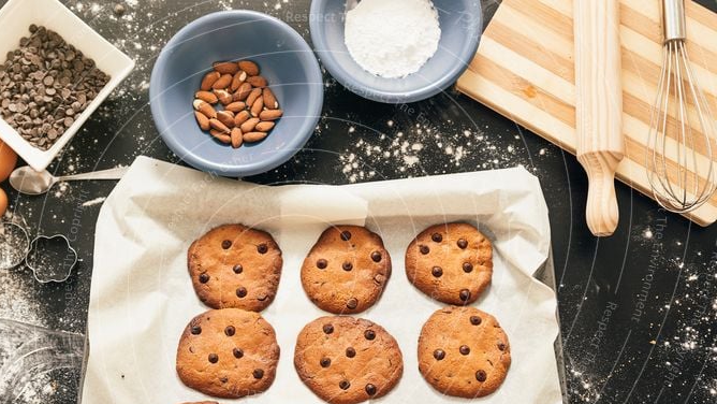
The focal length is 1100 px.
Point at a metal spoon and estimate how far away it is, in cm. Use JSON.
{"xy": [48, 181], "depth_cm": 108.4}
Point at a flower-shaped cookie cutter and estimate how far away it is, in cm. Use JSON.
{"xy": [52, 259], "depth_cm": 108.4}
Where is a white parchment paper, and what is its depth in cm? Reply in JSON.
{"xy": [295, 222], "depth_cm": 107.6}
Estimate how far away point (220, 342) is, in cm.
105.6
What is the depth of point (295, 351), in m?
1.071
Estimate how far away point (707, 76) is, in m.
1.070
